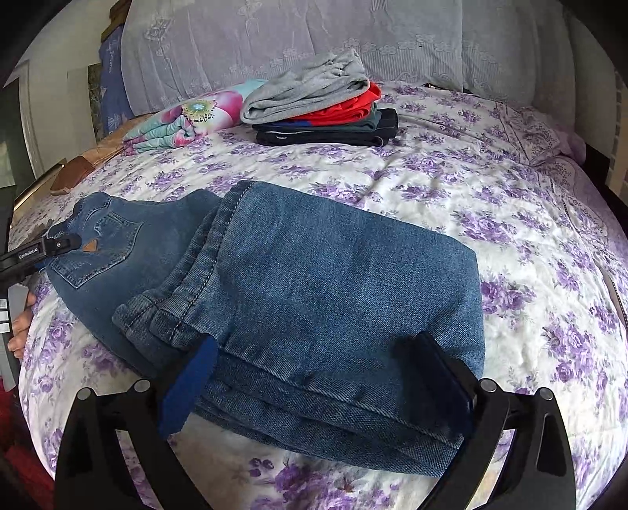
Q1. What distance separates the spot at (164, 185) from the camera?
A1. 32.1 centimeters

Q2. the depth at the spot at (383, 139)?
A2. 39.5 centimeters

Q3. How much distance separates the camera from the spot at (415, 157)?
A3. 33.0 centimeters

